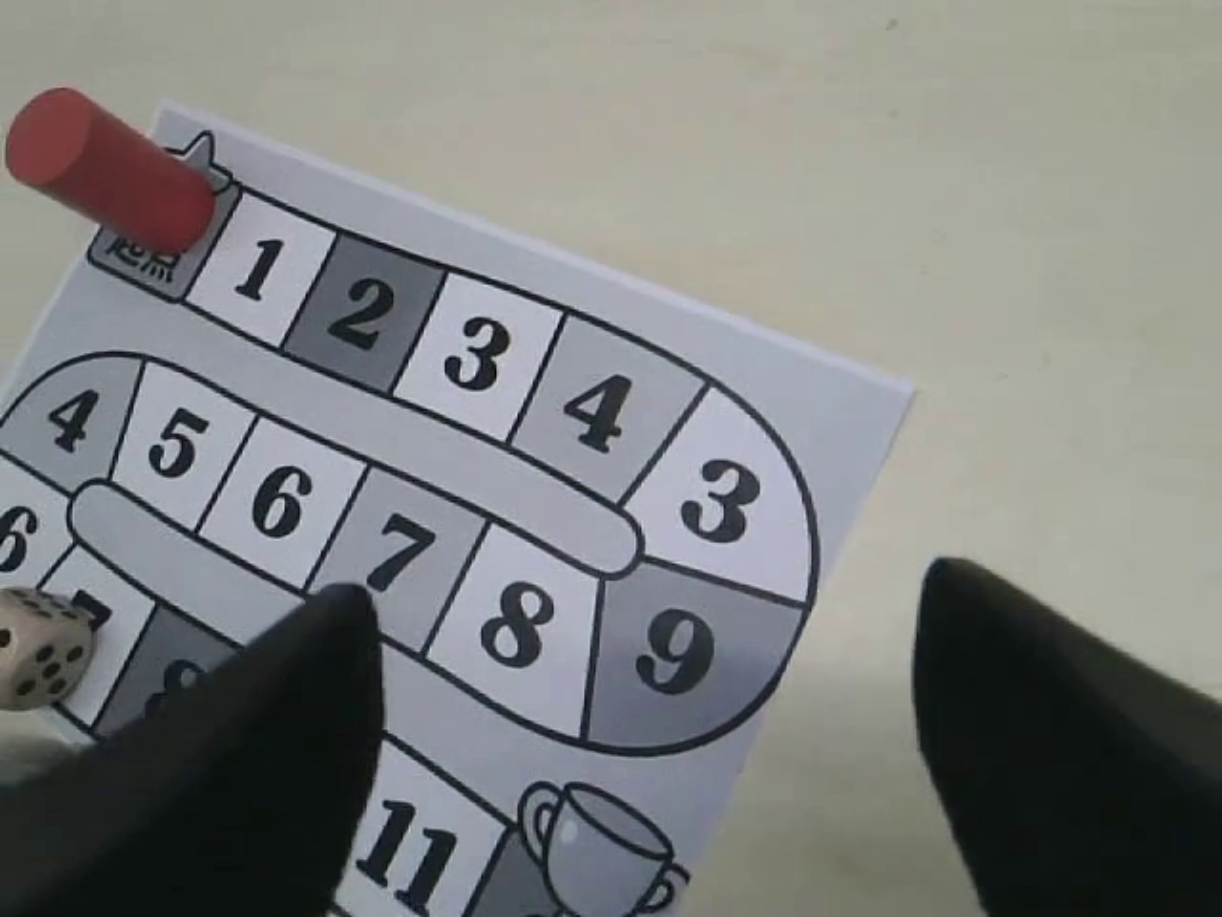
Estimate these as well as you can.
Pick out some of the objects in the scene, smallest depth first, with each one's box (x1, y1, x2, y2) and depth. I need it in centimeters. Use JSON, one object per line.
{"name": "paper board game sheet", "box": [0, 105, 909, 917], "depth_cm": 26.7}
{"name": "red cylinder", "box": [6, 88, 214, 254], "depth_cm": 29.1}

